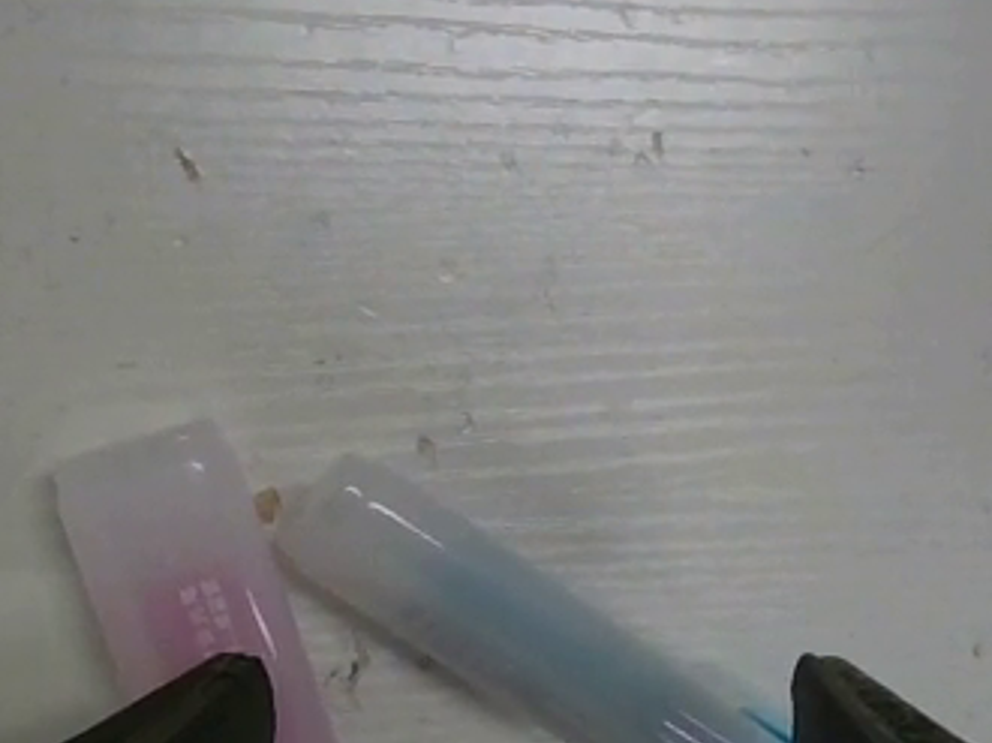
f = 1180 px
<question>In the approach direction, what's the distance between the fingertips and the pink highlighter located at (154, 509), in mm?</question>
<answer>about 23 millimeters</answer>
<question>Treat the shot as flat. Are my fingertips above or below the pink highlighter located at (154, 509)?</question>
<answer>below</answer>
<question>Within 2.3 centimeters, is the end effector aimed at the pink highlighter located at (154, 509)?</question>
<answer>no</answer>
